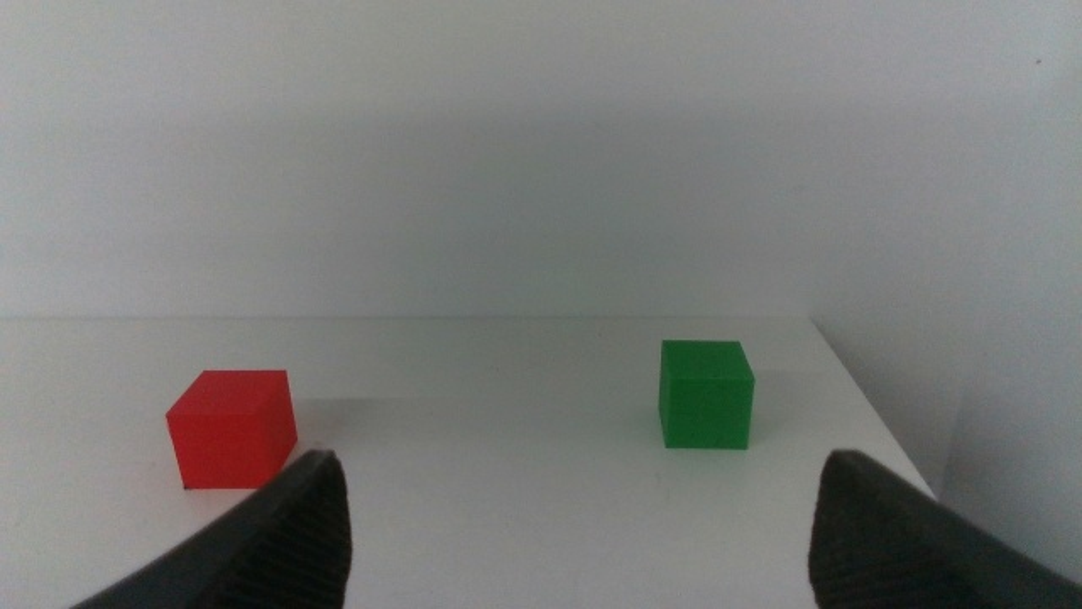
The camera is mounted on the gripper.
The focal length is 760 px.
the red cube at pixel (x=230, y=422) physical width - 7.2 centimeters
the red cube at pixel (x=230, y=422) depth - 42.9 centimeters
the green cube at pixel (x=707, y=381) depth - 45.2 centimeters
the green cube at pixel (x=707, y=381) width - 5.4 centimeters
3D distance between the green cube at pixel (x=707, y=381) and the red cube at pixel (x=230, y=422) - 27.3 centimeters
